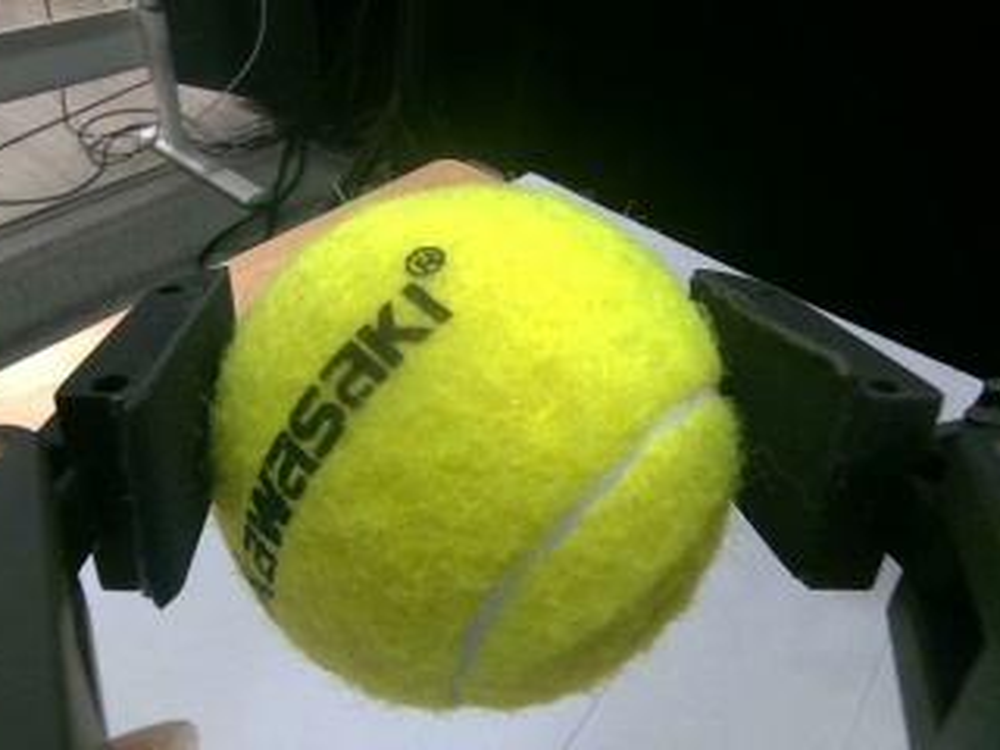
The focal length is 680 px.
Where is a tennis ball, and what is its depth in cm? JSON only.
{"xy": [476, 429], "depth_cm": 7.0}
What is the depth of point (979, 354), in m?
0.93
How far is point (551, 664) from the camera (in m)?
0.08
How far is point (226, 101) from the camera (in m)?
2.28
